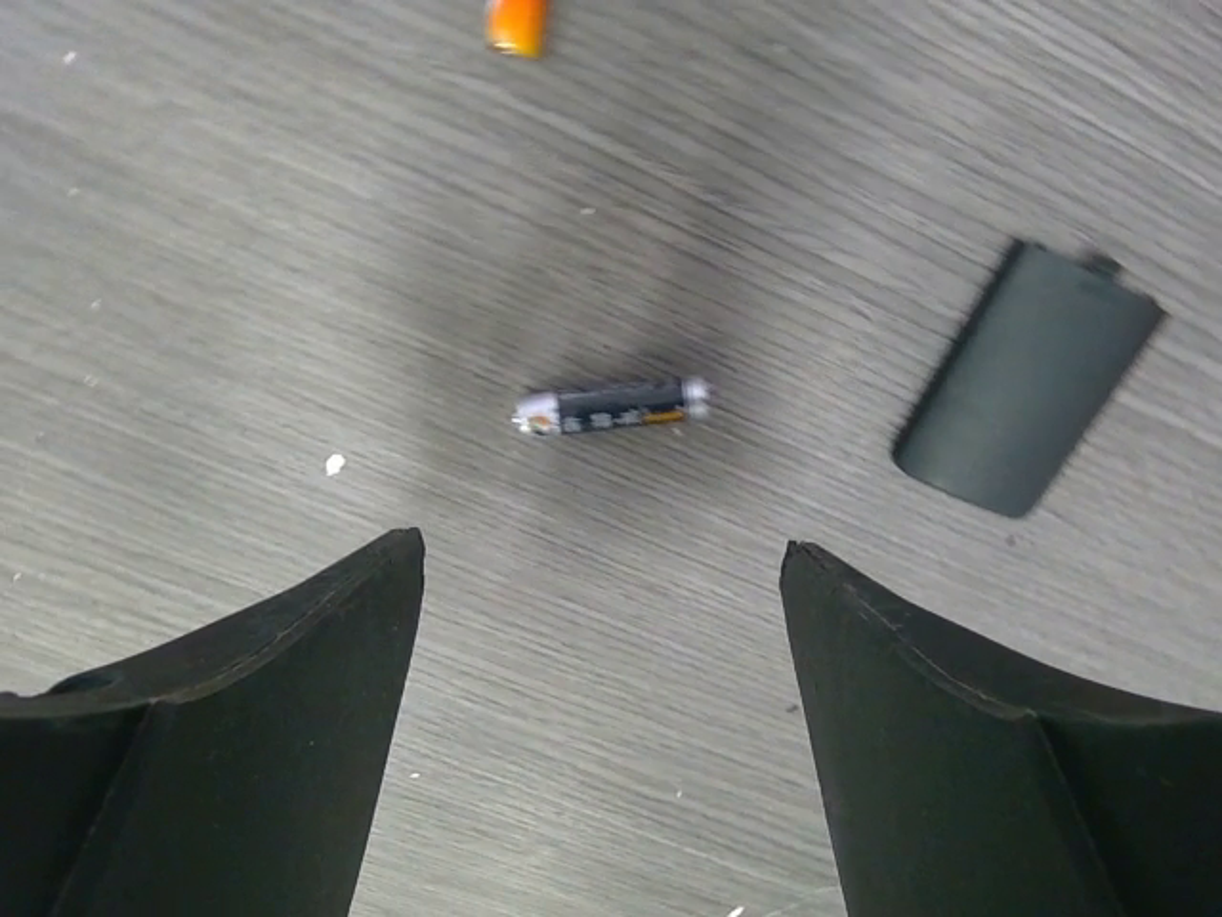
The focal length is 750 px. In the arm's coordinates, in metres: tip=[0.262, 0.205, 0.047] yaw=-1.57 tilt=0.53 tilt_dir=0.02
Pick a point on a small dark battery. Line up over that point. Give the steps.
Small dark battery: pixel (600, 409)
Spot straight below the gripper: (604, 486)
Gap right in the picture ≈ -0.001 m
Gap up in the picture ≈ 0.022 m
Picture right, in the arm's axes = (cos(yaw), sin(yaw)) = (cos(-1.57), sin(-1.57)) = (0.001, -1.000)
Picture up, in the arm's axes = (-sin(yaw), cos(yaw)) = (1.000, 0.001)
Move = gap right × picture right + gap up × picture up = -0.001 × (0.001, -1.000) + 0.022 × (1.000, 0.001) = (0.022, 0.001) m
Target = tip + move = (0.262, 0.205) + (0.022, 0.001) = (0.284, 0.206) m
Distance to move = √(0.022² + 0.001²) = 0.022 m
Already lined up (within 0.02 m)? 0.022 ≥ 0.02, so no
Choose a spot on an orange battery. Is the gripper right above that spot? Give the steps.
Orange battery: pixel (516, 33)
Spot straight below the gripper: (604, 486)
Gap right in the picture ≈ -0.017 m
Gap up in the picture ≈ 0.095 m
Picture right, in the arm's axes = (cos(yaw), sin(yaw)) = (cos(-1.57), sin(-1.57)) = (0.001, -1.000)
Picture up, in the arm's axes = (-sin(yaw), cos(yaw)) = (1.000, 0.001)
Move = gap right × picture right + gap up × picture up = -0.017 × (0.001, -1.000) + 0.095 × (1.000, 0.001) = (0.095, 0.017) m
Target = tip + move = (0.262, 0.205) + (0.095, 0.017) = (0.357, 0.222) m
Distance to move = √(0.095² + 0.017²) = 0.097 m
Lined up (within 0.02 m)? 0.097 ≥ 0.02, so no
